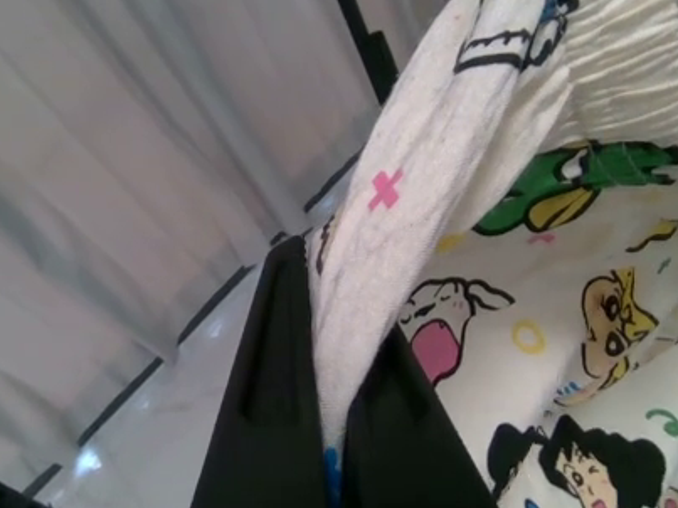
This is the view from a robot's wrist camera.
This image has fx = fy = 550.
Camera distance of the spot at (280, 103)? About 1.57 metres.
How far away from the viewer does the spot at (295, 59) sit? It's roughly 1.56 metres from the lens.
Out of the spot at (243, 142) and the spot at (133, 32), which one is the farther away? Looks like the spot at (243, 142).
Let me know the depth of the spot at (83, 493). Estimated at 1.35 metres.
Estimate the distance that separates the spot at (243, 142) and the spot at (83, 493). 1.03 metres
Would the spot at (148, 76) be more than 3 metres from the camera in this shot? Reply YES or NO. NO
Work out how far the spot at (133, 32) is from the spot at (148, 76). Roughly 0.10 metres in a straight line.
